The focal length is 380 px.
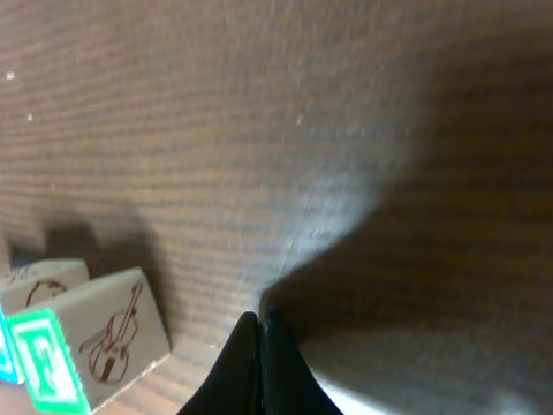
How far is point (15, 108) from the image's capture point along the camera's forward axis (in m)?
0.132

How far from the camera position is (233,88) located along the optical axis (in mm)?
88

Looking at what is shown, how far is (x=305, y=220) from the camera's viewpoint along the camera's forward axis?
8.6cm

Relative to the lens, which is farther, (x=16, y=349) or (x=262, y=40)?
(x=16, y=349)

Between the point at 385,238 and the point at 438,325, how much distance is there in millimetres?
20

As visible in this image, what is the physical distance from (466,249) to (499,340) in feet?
0.060

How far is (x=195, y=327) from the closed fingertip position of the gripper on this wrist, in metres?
0.025

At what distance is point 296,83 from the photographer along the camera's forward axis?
0.081 m

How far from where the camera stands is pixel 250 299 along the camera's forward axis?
98 mm

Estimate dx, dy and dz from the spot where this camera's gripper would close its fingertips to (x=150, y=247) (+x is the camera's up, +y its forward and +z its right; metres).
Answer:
(0.022, 0.018, -0.033)

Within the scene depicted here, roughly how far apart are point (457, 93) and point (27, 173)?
0.146 meters

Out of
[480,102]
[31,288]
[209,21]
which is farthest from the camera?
[31,288]

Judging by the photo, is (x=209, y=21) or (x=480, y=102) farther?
(x=209, y=21)

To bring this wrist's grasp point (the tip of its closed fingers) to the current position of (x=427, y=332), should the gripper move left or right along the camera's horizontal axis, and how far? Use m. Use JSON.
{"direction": "right", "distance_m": 0.036}

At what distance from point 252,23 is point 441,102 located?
0.043m

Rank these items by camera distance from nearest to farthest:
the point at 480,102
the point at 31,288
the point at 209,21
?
the point at 480,102, the point at 209,21, the point at 31,288

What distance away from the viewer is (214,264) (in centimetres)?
10.2

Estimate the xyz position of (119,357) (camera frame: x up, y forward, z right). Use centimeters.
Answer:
(-4.2, 10.3, -4.4)

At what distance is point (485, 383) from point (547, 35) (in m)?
0.063

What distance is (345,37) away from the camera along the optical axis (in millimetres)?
74

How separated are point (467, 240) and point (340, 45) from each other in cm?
4.5

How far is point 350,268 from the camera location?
83 millimetres

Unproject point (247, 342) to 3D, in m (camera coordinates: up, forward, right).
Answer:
(-0.027, 0.075, -0.006)

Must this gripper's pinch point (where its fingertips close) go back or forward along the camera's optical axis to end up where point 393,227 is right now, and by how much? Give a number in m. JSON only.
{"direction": "back", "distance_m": 0.018}

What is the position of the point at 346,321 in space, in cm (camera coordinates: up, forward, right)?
(-2.6, 8.7, 1.6)

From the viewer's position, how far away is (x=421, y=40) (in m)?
0.068
